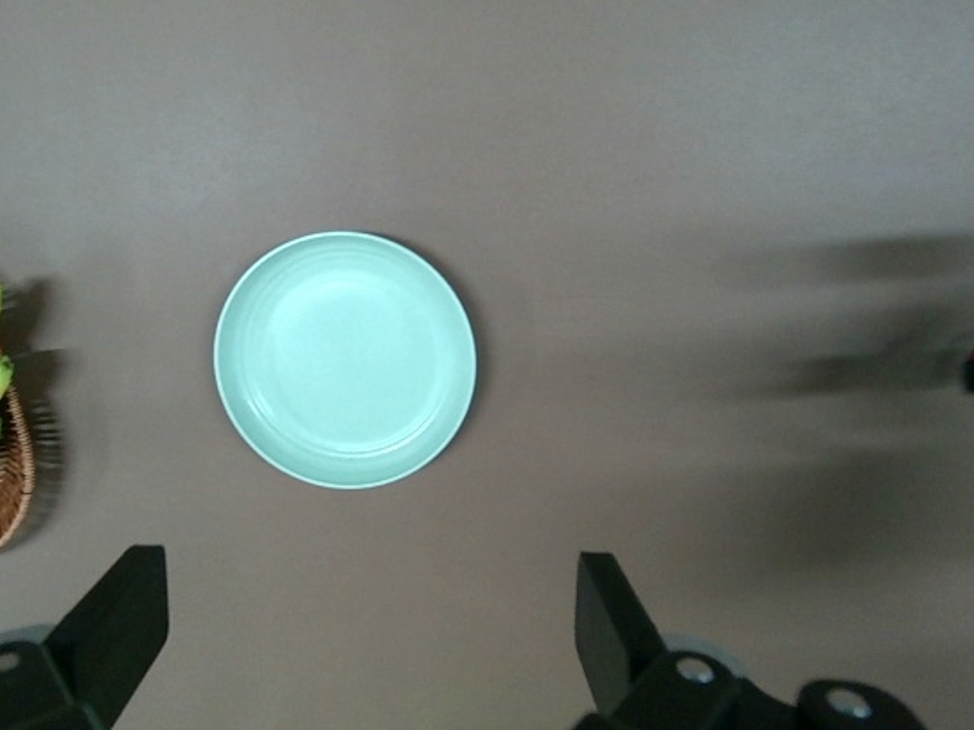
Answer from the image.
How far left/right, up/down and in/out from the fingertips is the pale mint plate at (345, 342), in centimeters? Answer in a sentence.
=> Your fingertips get to the pale mint plate at (345, 342) if you move the hand 4.6 centimetres to the left, 1.7 centimetres up and 38.3 centimetres forward.
